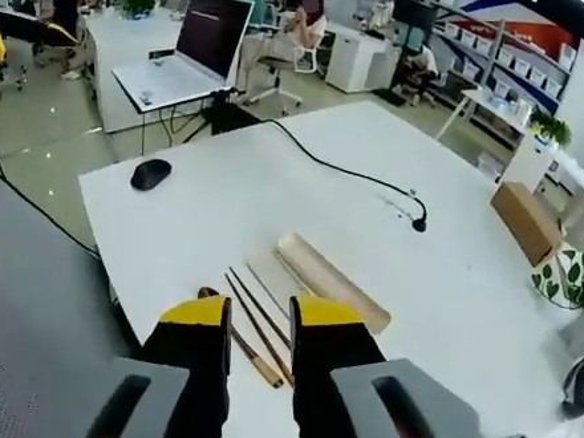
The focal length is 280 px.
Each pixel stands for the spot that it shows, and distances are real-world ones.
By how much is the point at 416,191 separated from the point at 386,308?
0.40m

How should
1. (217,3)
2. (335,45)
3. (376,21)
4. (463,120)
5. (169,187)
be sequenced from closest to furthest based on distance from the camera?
1. (169,187)
2. (217,3)
3. (335,45)
4. (376,21)
5. (463,120)

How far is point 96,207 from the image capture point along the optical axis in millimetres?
458

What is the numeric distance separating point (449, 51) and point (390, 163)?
549.4 centimetres

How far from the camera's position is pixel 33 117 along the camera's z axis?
1.79m

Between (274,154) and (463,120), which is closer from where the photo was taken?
(274,154)

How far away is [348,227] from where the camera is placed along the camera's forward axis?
1.929 feet

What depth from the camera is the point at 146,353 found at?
6.7cm

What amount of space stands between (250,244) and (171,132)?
1.92m

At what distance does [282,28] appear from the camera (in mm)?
2195

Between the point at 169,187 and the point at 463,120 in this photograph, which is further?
the point at 463,120

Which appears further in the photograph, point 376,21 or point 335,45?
point 376,21

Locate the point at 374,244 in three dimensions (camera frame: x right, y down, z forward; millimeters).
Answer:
(173, 57, 568)

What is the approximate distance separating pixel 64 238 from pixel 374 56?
174.77 inches

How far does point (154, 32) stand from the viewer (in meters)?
1.69

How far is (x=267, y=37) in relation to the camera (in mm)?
2078

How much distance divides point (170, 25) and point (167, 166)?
2.27 m

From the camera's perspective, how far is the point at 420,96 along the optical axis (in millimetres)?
4148

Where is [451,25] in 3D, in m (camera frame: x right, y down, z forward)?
(3.467, -3.650, 4.018)

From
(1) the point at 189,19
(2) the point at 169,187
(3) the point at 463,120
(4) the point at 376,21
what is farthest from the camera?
(3) the point at 463,120

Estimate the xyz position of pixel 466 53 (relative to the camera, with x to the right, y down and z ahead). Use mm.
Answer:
(3620, -2994, 4047)

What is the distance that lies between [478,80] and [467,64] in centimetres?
38.2

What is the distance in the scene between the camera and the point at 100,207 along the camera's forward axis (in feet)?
1.51
